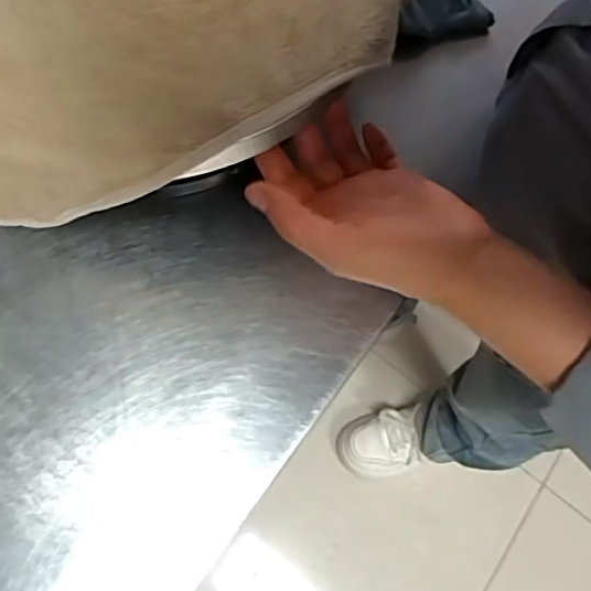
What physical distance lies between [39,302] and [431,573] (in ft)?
3.136

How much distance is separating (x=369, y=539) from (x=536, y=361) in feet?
3.075

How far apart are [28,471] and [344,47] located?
287 mm

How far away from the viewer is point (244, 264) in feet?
1.358

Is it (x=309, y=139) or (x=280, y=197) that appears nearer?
(x=280, y=197)

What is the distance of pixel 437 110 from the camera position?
0.462 m

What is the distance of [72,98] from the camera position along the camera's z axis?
291 millimetres

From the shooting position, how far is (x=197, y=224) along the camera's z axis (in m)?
0.423

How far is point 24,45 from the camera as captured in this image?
11.73 inches

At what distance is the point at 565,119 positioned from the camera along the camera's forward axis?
32.3cm

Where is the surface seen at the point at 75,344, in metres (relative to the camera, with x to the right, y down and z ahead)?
(-0.132, 0.026, 0.392)

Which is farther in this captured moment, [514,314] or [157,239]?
[157,239]

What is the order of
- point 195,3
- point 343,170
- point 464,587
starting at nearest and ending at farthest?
point 195,3 → point 343,170 → point 464,587

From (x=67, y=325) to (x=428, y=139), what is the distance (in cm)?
28.1

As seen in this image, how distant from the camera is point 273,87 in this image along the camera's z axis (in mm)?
301

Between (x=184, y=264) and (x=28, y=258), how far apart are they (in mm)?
98

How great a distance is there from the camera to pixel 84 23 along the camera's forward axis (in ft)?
1.002

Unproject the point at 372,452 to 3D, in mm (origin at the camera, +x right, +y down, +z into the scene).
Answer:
(124, 241, 1081)

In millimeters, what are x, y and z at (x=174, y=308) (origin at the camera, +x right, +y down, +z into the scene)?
(-75, 4, 402)

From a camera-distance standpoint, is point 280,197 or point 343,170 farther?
point 343,170

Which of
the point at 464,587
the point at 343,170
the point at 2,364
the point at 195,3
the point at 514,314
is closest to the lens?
the point at 514,314

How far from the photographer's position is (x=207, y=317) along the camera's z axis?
1.317 feet

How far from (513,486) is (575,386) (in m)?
0.966
